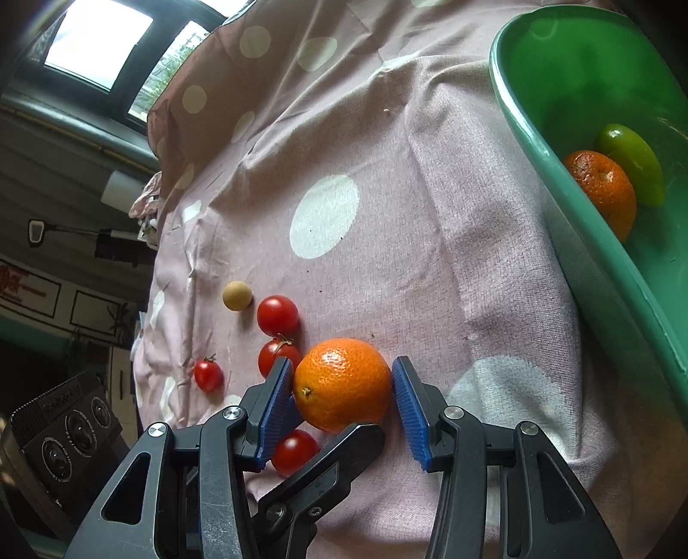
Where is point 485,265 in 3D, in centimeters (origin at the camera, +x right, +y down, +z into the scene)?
(5.6, -1.2, 9.3)

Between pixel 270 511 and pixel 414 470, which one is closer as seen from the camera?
pixel 270 511

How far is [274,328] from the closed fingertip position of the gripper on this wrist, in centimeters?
6.0

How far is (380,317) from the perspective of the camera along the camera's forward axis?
141 mm

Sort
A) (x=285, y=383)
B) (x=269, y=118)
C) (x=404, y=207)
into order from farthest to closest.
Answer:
1. (x=269, y=118)
2. (x=404, y=207)
3. (x=285, y=383)

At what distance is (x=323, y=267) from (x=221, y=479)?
14.6 centimetres

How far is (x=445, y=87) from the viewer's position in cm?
11.5

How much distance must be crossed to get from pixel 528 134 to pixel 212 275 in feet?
0.927

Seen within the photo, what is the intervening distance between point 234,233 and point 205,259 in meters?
0.043

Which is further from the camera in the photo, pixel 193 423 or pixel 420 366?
pixel 193 423

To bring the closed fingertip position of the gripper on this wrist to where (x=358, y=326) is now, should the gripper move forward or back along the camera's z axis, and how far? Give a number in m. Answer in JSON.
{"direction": "forward", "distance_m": 0.019}

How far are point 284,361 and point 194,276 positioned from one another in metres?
0.199

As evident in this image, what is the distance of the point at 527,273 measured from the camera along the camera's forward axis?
0.073m

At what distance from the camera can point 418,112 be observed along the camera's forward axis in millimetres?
128

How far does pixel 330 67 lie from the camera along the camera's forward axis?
25.5 cm

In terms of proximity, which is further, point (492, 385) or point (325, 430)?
point (325, 430)

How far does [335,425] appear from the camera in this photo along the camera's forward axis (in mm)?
99

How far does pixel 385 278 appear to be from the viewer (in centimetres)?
14.5

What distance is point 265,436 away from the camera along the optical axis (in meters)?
0.072

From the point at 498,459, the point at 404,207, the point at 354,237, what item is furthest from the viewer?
the point at 354,237

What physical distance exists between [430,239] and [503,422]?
9.0 centimetres

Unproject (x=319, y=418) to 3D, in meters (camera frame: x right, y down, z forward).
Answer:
(-0.010, 0.051, 0.100)

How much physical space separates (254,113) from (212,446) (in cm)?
49.7

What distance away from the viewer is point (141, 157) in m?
0.802

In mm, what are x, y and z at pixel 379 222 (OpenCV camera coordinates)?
(22, -45, 160)

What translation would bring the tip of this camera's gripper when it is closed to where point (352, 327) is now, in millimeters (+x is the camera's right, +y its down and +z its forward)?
(4, -18, 21)

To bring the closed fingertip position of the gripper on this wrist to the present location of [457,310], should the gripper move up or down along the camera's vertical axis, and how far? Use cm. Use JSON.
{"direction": "up", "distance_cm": 3.0}
